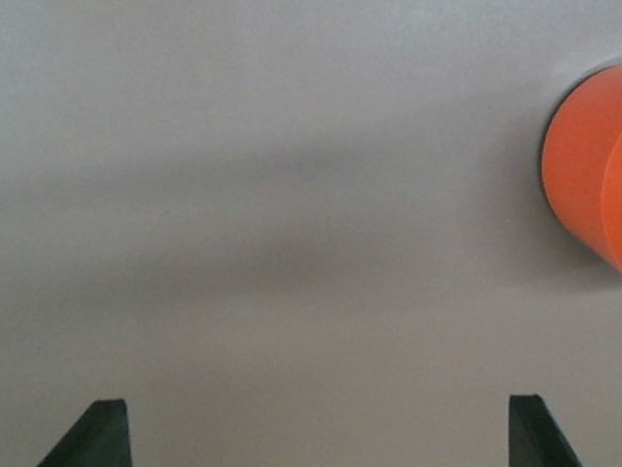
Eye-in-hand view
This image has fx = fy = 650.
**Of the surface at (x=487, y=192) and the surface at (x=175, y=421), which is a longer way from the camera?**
The surface at (x=175, y=421).

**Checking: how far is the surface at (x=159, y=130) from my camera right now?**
About 0.617 m.

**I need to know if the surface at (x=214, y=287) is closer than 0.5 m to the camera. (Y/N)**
N.

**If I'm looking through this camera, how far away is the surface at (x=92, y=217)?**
About 0.649 m.

